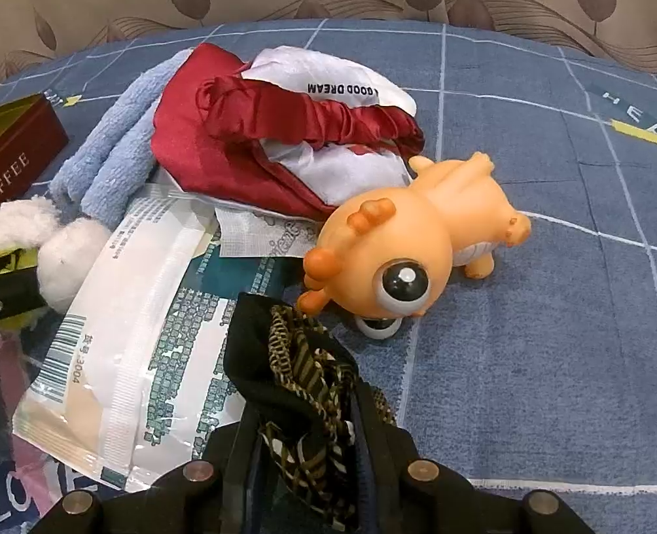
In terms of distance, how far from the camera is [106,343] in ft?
0.38

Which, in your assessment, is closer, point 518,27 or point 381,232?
point 381,232

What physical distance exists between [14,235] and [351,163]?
0.15 m

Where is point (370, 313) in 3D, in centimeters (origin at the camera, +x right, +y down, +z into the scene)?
(1.3, 1.5, 12.6)

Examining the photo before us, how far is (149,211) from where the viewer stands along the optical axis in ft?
0.51

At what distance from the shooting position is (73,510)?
0.183 feet

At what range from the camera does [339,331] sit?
15.1 centimetres

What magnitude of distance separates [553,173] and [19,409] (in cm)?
28.1

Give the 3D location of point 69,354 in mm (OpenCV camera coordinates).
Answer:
(-87, 28, 113)

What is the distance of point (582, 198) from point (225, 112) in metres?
0.18

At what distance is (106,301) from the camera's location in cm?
12.5

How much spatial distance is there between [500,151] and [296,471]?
0.670 feet

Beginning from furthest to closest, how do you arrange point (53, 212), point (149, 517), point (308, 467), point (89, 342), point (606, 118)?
1. point (606, 118)
2. point (53, 212)
3. point (89, 342)
4. point (308, 467)
5. point (149, 517)

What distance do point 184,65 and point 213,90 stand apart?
27 millimetres

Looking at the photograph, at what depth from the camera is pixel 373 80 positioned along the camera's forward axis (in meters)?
0.21

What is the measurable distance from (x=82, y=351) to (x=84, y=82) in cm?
40.3

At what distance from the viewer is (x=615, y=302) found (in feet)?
0.49

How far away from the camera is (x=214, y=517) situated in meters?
0.07

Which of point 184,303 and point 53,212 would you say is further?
point 53,212

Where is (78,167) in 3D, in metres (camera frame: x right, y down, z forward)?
(-0.114, -0.048, 0.157)

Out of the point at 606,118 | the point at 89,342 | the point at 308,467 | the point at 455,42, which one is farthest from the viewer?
the point at 455,42

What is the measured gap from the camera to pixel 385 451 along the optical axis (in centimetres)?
8.2

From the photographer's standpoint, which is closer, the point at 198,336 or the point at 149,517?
the point at 149,517
